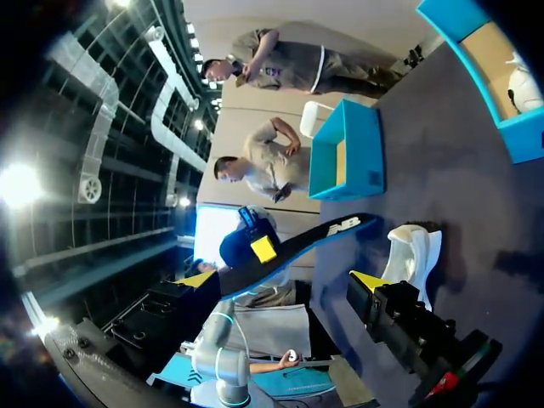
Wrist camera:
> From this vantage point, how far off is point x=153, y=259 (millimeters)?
4498
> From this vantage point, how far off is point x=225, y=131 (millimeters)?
2248
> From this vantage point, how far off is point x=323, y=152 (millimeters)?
842
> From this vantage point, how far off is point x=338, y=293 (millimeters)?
693
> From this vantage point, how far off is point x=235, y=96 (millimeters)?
2169
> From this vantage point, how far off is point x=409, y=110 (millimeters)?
349
